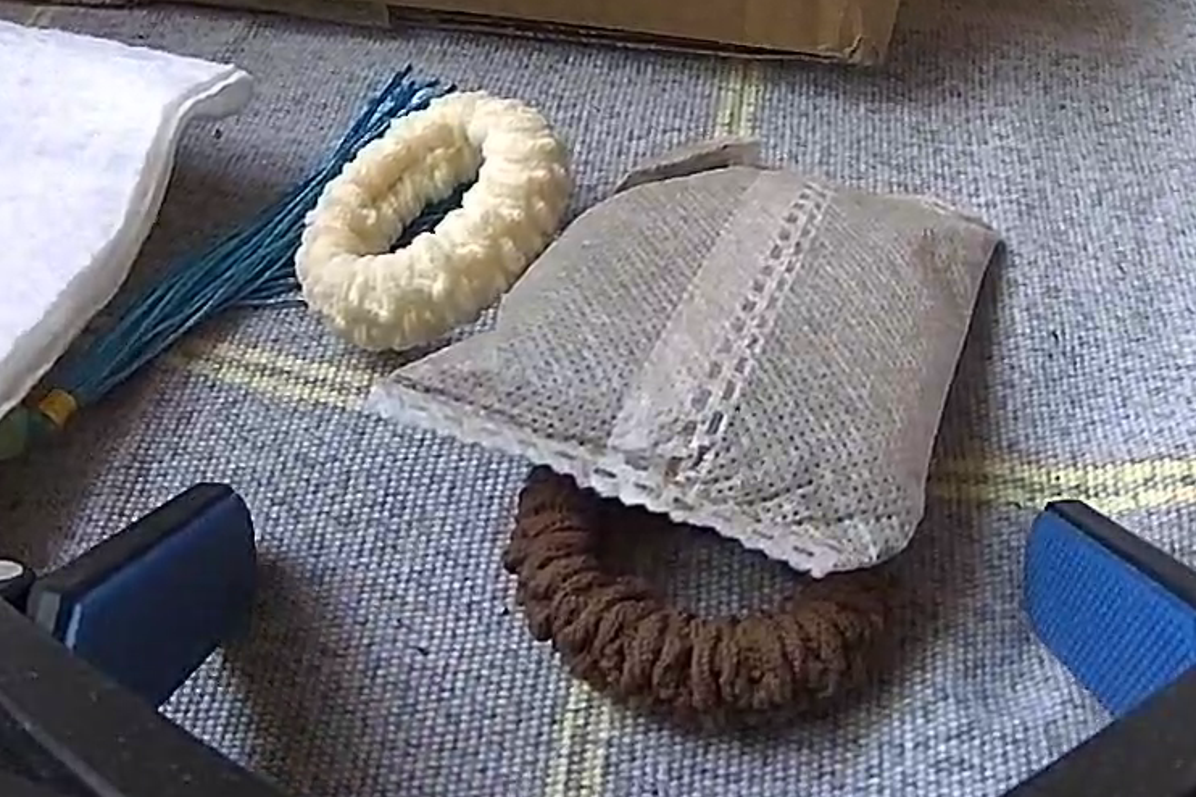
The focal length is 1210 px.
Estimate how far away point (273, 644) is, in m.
0.14
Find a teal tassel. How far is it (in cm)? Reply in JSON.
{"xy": [266, 250], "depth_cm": 18.2}
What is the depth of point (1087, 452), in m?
0.16
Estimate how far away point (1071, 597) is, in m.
0.13
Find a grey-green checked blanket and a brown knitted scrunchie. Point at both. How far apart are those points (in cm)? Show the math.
Grey-green checked blanket: pixel (1137, 154), depth ~ 21.1 cm
Brown knitted scrunchie: pixel (685, 646), depth ~ 12.6 cm
Gap in the image plane ~ 10.5 cm
Depth gap = 21.1 - 12.6 = 8.5 cm
Total distance = sqrt(gap in the image plane**2 + depth gap**2) = sqrt(10.5**2 + 8.5**2) = 13.5 cm
